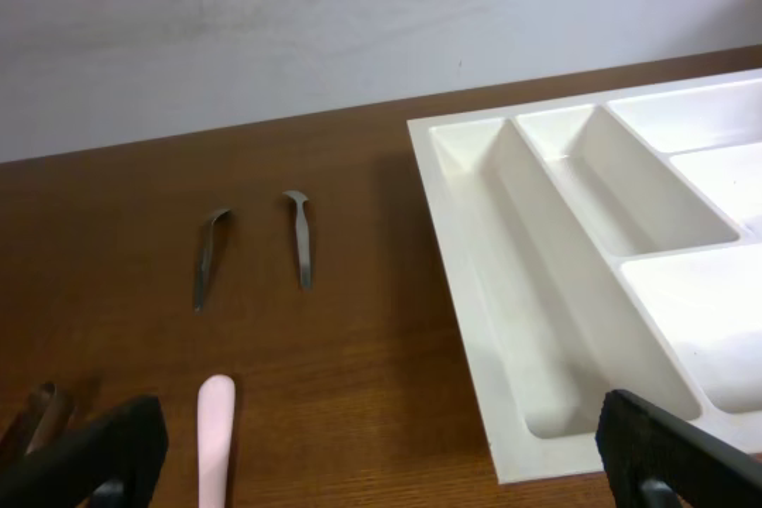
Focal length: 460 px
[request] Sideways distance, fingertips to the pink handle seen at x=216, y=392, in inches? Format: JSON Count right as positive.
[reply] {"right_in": -4.0}
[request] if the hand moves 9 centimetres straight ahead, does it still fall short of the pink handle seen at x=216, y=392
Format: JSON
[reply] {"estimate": true}
